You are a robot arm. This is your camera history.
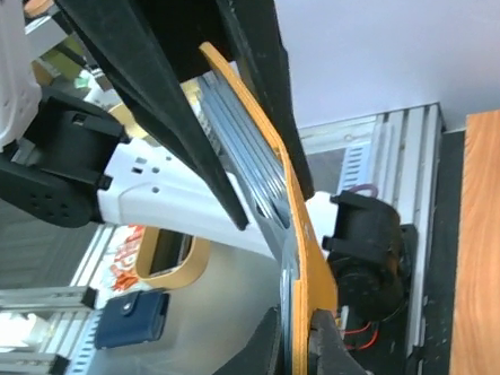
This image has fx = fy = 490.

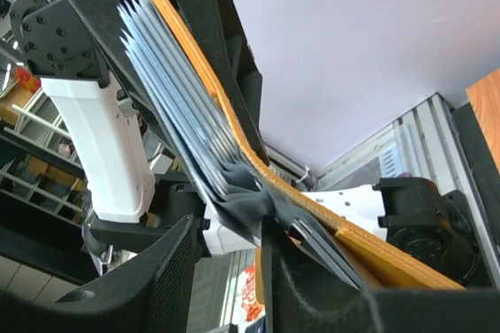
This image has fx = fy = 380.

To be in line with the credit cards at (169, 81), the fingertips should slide 0.020 m to the left.
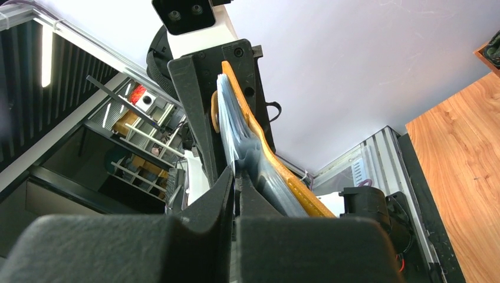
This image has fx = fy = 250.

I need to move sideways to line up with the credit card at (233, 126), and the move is 0.002 m to the left.
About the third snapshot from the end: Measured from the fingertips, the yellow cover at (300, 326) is 0.033 m away.
